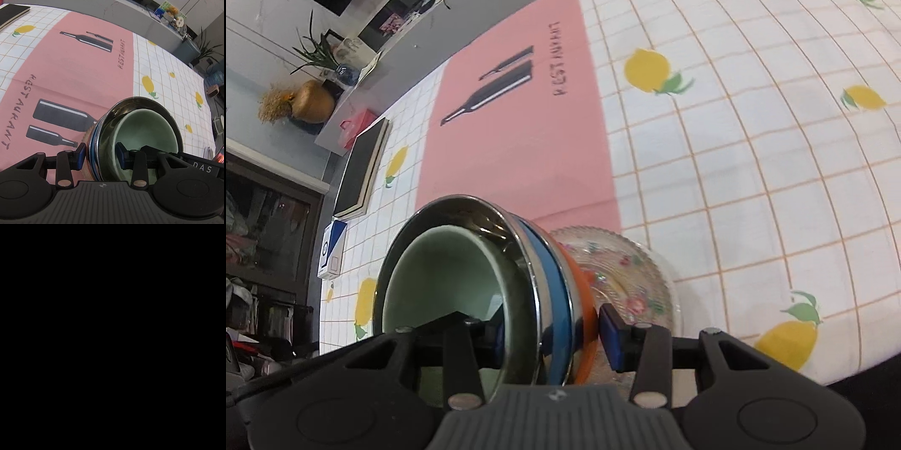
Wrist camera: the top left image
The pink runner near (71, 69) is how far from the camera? 28.6 cm.
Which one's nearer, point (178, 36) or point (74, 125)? Point (74, 125).
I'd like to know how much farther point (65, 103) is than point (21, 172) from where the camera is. 19.2 cm.
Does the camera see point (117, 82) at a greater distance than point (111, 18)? No.
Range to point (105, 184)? 5.9 cm.
